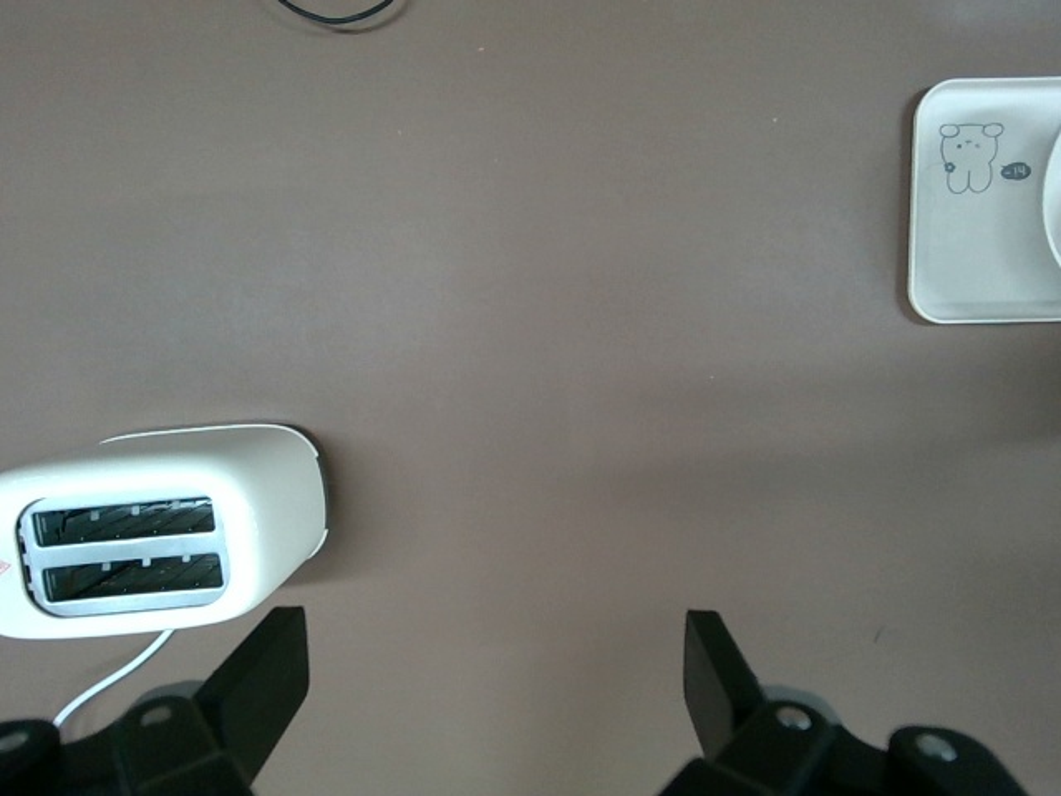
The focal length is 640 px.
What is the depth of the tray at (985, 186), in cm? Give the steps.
Real size ≈ 22.1 cm
Edges: (984, 80), (984, 322)
Size in the image = 322 - 80 = 242 px
Distance from the camera = focal length · real size / size in the image = 640 · 22.1 / 242 = 58.4 cm
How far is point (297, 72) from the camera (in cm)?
57.5
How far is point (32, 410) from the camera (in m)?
0.601
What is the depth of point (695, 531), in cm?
62.9
